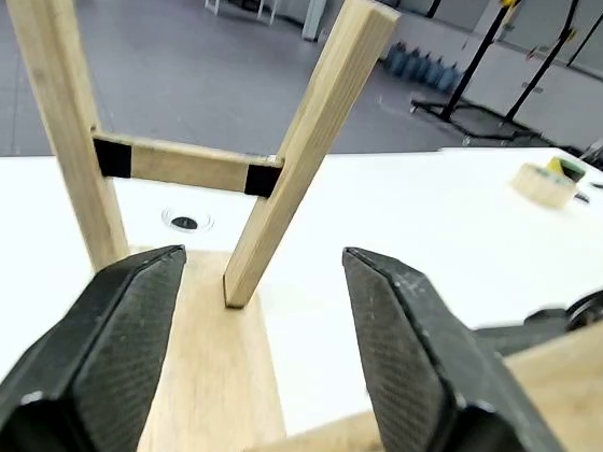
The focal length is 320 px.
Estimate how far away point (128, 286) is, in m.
0.068
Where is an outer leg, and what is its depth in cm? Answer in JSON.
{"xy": [365, 23], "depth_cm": 15.1}
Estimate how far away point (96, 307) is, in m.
0.062
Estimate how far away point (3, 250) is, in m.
0.274
